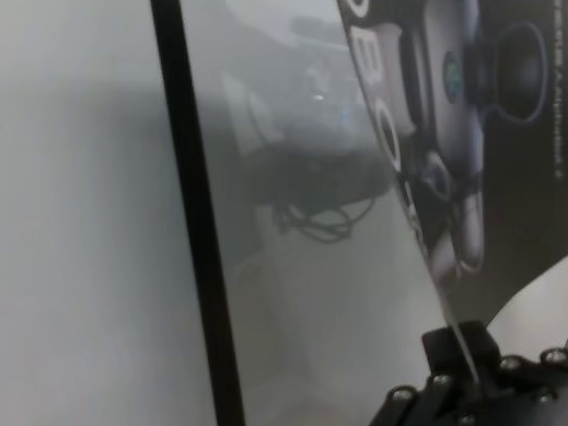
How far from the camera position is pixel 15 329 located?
0.547ft

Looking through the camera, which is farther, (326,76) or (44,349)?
(326,76)

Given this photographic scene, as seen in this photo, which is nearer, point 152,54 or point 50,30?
point 50,30

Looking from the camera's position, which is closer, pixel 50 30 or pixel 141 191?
pixel 50 30

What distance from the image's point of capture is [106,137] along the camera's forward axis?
0.20 m

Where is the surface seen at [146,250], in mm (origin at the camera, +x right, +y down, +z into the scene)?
(-43, 12, 206)

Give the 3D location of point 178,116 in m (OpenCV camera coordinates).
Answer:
(-0.035, -0.032, 0.224)

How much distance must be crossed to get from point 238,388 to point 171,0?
13.8cm

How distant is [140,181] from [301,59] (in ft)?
0.42

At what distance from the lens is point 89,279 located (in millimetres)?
187

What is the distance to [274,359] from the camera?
0.26m

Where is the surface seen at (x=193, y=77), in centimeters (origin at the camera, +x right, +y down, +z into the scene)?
(-3.2, -4.7, 23.2)

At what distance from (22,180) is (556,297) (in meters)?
1.05

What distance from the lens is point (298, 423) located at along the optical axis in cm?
27.6

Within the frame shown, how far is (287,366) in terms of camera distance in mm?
273

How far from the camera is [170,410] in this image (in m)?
0.21

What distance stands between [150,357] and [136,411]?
0.02 metres

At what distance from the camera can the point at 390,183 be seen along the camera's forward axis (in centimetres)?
40.1

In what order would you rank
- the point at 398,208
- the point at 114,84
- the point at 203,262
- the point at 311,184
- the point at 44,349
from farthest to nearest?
the point at 398,208 → the point at 311,184 → the point at 203,262 → the point at 114,84 → the point at 44,349

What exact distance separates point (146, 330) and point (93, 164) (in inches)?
2.07

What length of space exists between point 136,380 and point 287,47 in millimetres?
164

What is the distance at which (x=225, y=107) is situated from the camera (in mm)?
249

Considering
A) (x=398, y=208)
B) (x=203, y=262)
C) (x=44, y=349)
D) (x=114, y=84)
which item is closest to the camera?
(x=44, y=349)
